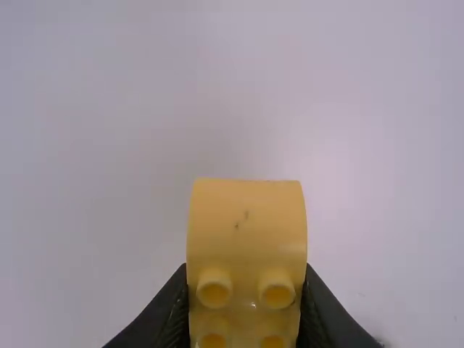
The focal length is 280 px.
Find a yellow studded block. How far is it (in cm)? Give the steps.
Pixel: (247, 235)
Edges: (187, 263), (306, 263)
Size in pixels = 306 − 187 = 119 px
Real size ≈ 3.1 cm
Distance from the camera = focal length × real size / size in pixels = 280 × 3.1 / 119 = 7.3 cm
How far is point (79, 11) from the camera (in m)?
0.20
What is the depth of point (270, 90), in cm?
19.5
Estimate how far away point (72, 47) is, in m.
0.20
